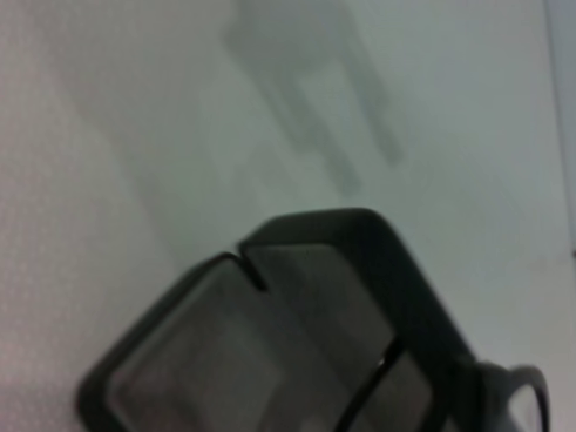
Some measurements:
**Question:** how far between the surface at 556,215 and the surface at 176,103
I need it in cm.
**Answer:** About 28.9 centimeters

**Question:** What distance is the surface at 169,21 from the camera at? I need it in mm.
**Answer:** About 262 millimeters

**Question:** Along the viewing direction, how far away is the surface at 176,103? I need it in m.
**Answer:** About 0.253 meters

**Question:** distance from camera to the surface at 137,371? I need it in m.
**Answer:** About 0.202 meters

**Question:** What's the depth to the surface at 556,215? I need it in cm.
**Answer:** About 44.7 centimeters

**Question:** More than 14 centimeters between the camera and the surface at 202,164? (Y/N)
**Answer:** Y

